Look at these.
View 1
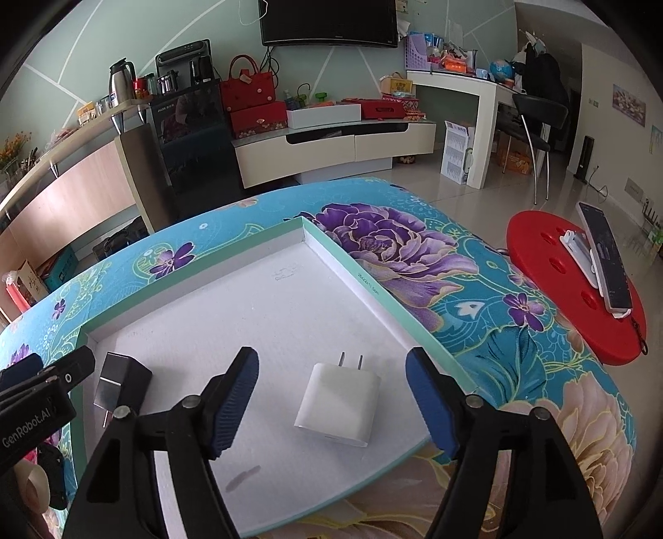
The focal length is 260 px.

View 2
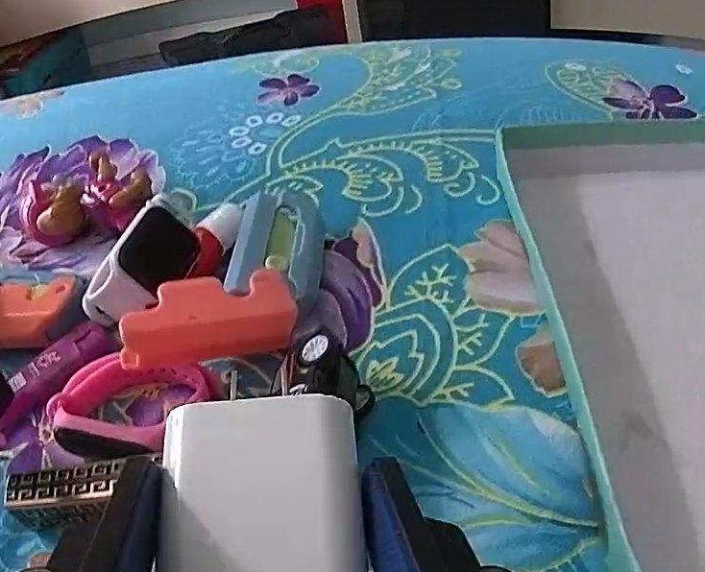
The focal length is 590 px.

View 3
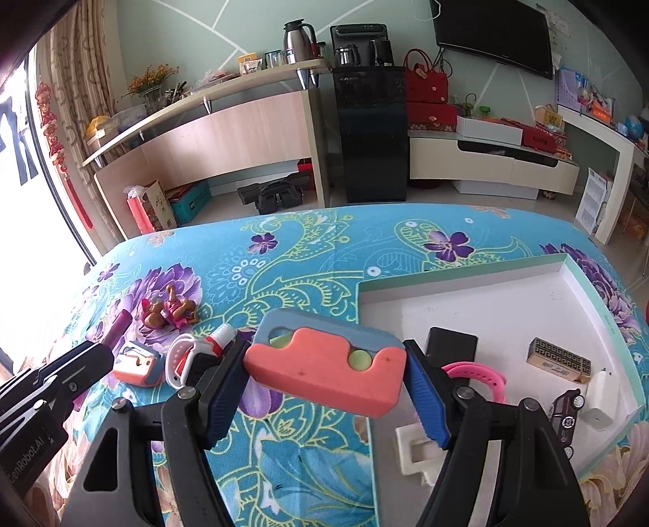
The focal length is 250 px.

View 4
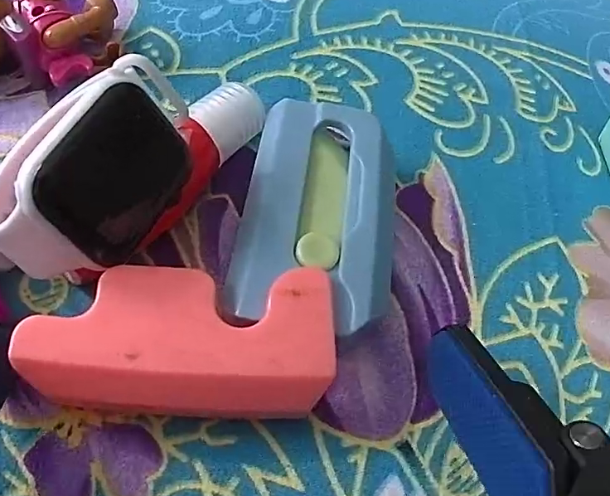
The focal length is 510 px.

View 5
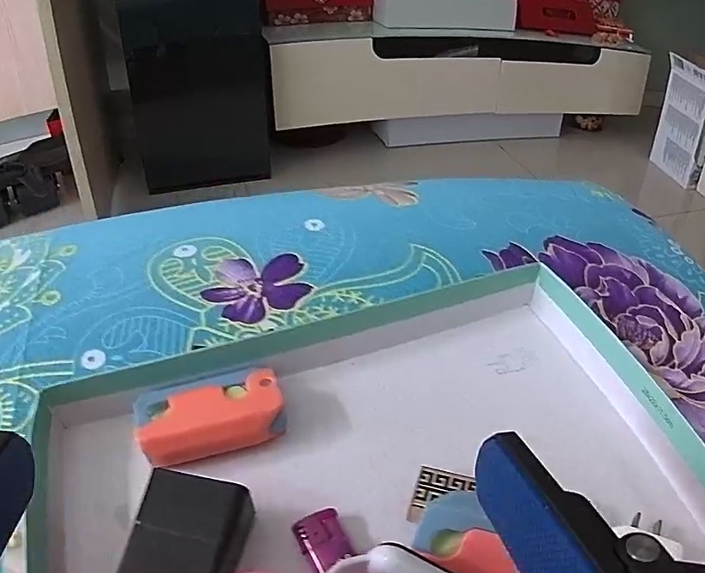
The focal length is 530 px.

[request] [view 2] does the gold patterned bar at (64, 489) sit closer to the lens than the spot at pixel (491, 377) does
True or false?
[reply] True.
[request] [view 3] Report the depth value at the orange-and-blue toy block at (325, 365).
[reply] I'd say 9.8 cm.
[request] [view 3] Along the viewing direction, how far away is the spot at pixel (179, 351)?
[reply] Its depth is about 20.7 cm.
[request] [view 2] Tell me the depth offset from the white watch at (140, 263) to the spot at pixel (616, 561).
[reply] Looks like -9.1 cm.
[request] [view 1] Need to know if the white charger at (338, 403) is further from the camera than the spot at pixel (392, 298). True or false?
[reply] False.
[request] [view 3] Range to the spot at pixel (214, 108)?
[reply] Roughly 118.9 cm.
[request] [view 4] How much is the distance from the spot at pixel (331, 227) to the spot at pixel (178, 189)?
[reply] My estimate is 3.8 cm.
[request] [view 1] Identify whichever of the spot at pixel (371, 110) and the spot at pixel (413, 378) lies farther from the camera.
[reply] The spot at pixel (371, 110) sits farther back.
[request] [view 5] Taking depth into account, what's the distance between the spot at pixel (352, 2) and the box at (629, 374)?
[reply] They're about 132.6 cm apart.
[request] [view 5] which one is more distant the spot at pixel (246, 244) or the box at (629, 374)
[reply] Looks like the spot at pixel (246, 244).
